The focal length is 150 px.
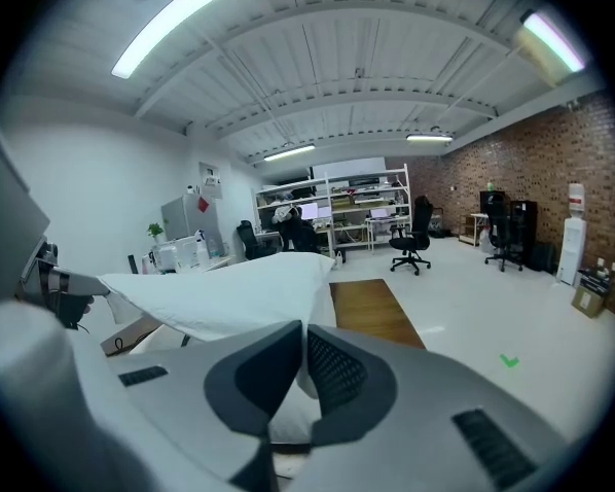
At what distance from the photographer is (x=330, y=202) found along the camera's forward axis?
3.50 meters

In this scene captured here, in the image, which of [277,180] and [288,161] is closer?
[288,161]

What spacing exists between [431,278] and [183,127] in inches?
173.97

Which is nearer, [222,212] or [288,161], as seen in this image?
[222,212]

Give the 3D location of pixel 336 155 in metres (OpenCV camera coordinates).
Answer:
(0.783, -2.394, 3.750)

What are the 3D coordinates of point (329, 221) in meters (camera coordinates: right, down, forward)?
(0.428, -0.469, 2.954)

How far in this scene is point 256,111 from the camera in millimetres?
1994

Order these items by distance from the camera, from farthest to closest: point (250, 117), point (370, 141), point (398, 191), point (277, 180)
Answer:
point (277, 180)
point (398, 191)
point (370, 141)
point (250, 117)

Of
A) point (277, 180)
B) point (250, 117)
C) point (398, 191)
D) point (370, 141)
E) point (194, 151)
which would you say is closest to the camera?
point (194, 151)

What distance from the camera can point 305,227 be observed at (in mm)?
2371

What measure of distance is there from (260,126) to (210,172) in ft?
4.33

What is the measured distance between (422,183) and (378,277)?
15.553 ft

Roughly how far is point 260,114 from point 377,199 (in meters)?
2.96

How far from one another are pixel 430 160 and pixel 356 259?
439.2 centimetres

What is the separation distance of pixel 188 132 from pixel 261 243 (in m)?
2.80

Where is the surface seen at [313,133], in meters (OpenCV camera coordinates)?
(0.134, -2.536, 3.038)

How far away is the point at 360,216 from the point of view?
12.534ft

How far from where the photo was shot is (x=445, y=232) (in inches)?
145.30

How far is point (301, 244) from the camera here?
242.8 centimetres

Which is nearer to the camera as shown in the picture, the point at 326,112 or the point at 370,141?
the point at 326,112

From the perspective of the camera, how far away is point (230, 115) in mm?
1902

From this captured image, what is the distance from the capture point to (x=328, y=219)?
2.98 meters

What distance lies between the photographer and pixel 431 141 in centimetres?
310.0
